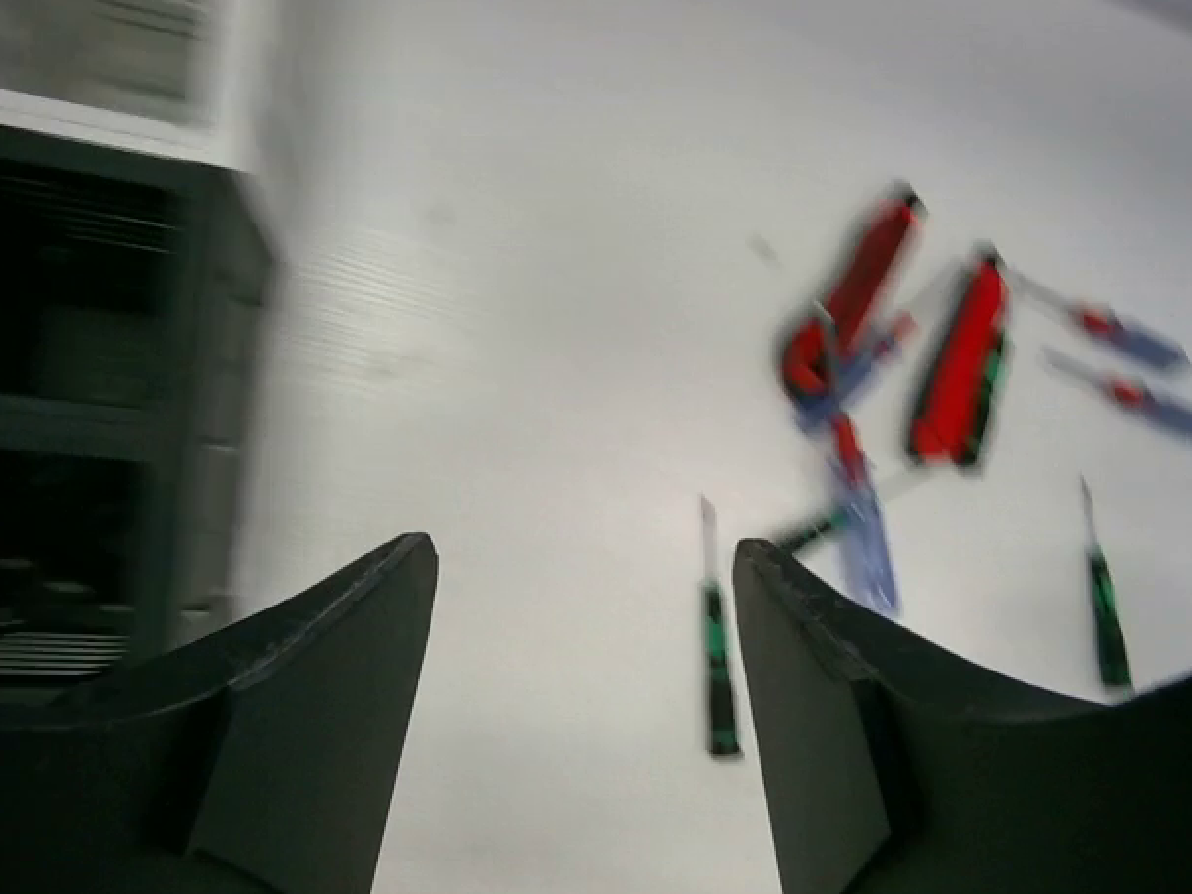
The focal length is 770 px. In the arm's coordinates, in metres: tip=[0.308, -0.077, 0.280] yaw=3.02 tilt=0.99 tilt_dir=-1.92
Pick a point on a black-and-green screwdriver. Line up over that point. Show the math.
Black-and-green screwdriver: pixel (722, 711)
Where the gripper would land: (436, 526)
Offset right in the picture ≈ 0.159 m
Offset up in the picture ≈ -0.105 m
Picture right, in the arm's axes = (cos(yaw), sin(yaw)) = (cos(3.02), sin(3.02)) = (-0.993, 0.121)
Picture up, in the arm's axes = (-sin(yaw), cos(yaw)) = (-0.121, -0.993)
Move = offset right × picture right + offset up × picture up = 0.159 × (-0.993, 0.121) + (-0.105) × (-0.121, -0.993) = (-0.145, 0.124) m
New position = tip + move = (0.308, -0.077) + (-0.145, 0.124) = (0.163, 0.047) m
Length of the move = √((-0.145)² + 0.124²) = 0.191 m
Lined up already (within 0.02 m)? 0.191 ≥ 0.02, so no
